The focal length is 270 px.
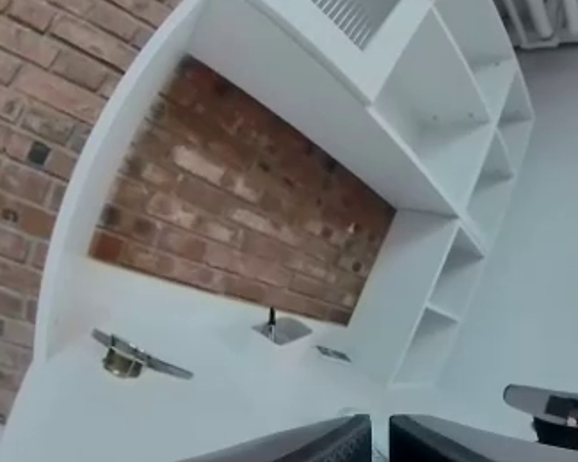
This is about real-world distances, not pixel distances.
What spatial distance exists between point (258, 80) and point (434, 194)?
457mm

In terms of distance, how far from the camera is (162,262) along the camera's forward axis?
0.62m

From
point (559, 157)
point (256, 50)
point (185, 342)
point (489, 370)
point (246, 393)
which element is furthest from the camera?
point (559, 157)

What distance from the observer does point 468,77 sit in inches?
21.97

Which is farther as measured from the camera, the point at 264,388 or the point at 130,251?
the point at 130,251

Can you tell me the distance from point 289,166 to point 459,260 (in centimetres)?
65.0

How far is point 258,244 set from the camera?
726 mm

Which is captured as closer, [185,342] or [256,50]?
[256,50]

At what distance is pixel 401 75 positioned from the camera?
0.70 metres

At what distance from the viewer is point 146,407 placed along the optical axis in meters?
0.28

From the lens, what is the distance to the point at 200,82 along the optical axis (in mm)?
599

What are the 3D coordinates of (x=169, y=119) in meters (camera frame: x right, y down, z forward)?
(-0.260, -0.238, 0.588)

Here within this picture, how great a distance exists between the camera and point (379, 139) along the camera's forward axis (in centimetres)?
50.1

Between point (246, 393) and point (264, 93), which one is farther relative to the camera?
point (264, 93)

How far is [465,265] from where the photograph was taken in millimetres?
788

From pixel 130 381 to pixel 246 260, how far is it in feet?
1.39

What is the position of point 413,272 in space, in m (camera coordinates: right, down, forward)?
(0.332, 0.108, 0.668)

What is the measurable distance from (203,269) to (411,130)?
0.74 metres

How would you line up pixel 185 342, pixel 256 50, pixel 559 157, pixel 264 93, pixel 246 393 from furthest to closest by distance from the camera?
1. pixel 559 157
2. pixel 264 93
3. pixel 185 342
4. pixel 256 50
5. pixel 246 393

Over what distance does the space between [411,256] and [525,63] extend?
4.634 ft

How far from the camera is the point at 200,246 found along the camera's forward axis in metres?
0.66

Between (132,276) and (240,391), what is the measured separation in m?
0.31

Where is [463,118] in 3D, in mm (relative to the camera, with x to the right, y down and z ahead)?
(498, -370, 696)
